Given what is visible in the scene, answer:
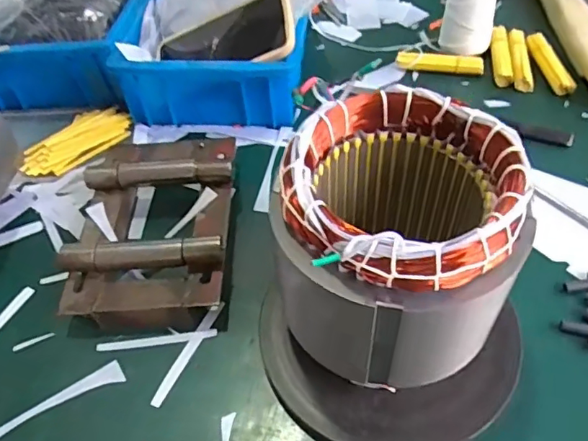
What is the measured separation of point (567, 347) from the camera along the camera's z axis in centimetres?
40.3

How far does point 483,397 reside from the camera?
0.372 m

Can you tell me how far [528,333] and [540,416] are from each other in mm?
62

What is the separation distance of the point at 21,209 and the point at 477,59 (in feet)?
1.736

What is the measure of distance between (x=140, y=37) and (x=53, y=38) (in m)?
0.096

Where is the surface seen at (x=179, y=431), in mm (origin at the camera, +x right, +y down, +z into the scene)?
(-86, 159, 397)

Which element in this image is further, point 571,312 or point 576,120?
point 576,120

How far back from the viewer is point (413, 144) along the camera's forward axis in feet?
1.164

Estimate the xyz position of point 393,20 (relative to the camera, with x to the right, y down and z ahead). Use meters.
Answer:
(0.138, -0.277, 0.727)

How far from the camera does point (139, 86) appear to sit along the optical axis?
1.879 feet

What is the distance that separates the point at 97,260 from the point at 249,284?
5.09 inches

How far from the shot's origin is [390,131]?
354mm

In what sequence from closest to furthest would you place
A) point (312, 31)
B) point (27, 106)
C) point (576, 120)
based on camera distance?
point (576, 120) < point (27, 106) < point (312, 31)

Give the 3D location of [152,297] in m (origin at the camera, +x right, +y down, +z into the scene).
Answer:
(-0.115, 0.062, 0.427)

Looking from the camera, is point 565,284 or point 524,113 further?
point 524,113

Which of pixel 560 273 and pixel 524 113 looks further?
pixel 524 113

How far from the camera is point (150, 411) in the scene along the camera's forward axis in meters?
0.394

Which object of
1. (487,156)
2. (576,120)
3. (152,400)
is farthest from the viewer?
(576,120)

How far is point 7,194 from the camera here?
0.544 meters

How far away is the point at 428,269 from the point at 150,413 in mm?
251

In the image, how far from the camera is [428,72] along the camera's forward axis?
63.4 centimetres

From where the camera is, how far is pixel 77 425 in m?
0.390
